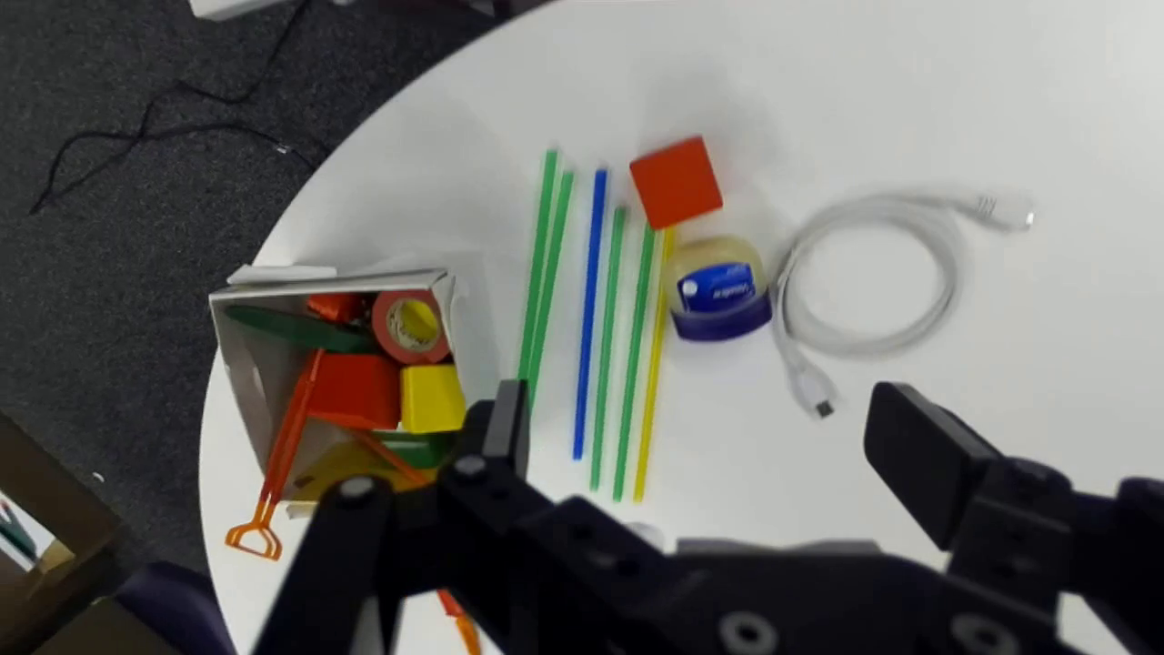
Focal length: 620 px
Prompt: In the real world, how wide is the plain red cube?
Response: 5 cm

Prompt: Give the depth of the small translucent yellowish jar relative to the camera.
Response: 43 cm

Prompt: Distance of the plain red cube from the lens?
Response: 41 cm

